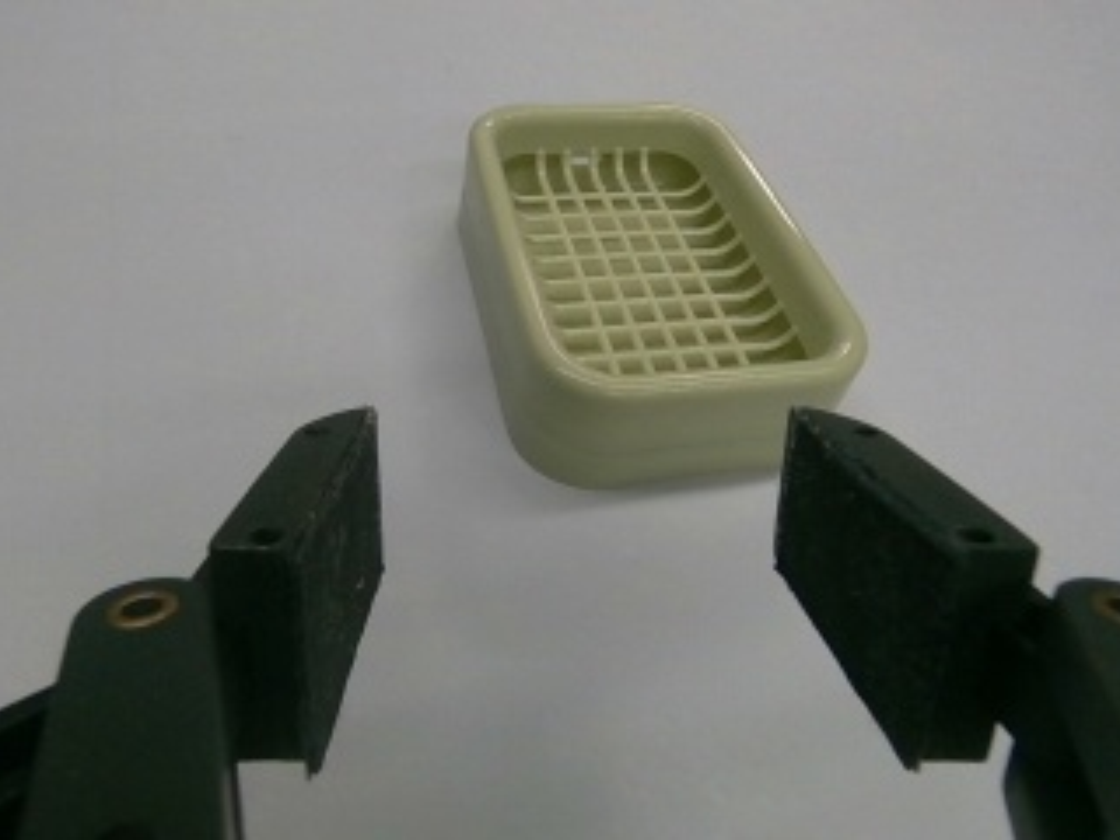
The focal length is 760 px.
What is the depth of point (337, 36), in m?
0.33
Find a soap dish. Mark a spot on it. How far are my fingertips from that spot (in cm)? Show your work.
Where the fingertips would meet: pixel (565, 470), depth: about 11.4 cm
Soap dish: pixel (656, 292), depth: about 22.0 cm
Ahead = object depth - fingertip depth = 22.0 - 11.4 = 10.6 cm
Right of the fingertips: about 3.5 cm
Down from the fingertips: about -4.5 cm
Distance = sqrt(ahead^2 + right^2 + down^2) = sqrt(10.6^2 + 3.5^2 + (-4.5)^2) = 12.0 cm
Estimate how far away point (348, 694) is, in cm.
15.3
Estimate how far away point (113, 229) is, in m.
0.24
